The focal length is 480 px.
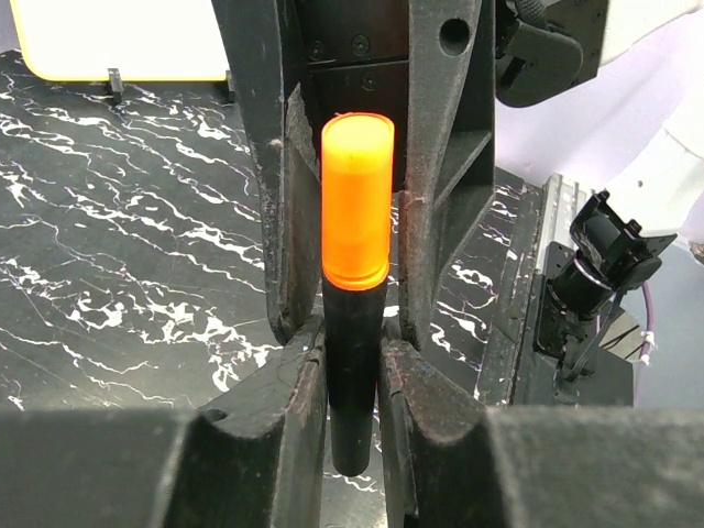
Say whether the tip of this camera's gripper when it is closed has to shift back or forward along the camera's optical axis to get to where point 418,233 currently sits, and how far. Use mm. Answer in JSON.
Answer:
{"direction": "back", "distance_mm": 29}

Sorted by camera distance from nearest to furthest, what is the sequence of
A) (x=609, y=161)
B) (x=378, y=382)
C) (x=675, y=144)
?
(x=378, y=382) → (x=675, y=144) → (x=609, y=161)

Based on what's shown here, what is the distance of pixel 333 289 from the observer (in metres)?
0.112

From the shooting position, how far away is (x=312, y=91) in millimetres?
160

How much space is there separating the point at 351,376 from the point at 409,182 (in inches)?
2.06

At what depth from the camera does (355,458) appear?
138mm

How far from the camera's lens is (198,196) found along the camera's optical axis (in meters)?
0.532

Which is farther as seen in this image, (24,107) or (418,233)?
(24,107)

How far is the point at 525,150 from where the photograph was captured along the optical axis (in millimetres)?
763

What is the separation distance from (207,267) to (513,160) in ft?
1.741

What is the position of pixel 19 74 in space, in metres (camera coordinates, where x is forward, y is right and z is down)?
(0.597, -0.416, -0.237)

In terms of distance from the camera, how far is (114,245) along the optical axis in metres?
0.456

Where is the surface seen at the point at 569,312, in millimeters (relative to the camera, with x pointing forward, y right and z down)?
(542, 251, 57)

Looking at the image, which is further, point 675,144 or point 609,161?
point 609,161

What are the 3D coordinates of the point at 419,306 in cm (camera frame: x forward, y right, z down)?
(12.1, 1.7, 1.1)

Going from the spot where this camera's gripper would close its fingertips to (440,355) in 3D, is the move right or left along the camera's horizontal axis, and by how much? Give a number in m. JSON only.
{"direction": "right", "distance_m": 0.087}

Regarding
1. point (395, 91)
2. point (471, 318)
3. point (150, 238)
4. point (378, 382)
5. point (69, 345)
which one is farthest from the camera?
point (471, 318)

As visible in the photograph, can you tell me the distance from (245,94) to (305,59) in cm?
3.0

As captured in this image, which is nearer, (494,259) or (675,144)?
(675,144)

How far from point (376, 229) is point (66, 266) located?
416 millimetres

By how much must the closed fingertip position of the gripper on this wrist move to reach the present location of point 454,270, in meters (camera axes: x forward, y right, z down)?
(0.412, 0.122, -0.012)

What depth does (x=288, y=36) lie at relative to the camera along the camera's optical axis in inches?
5.45

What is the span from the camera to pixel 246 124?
5.31 inches

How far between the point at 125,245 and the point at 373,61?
381mm

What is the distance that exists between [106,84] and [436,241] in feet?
2.099

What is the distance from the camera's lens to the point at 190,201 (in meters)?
0.522

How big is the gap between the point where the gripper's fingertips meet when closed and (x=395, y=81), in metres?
0.082
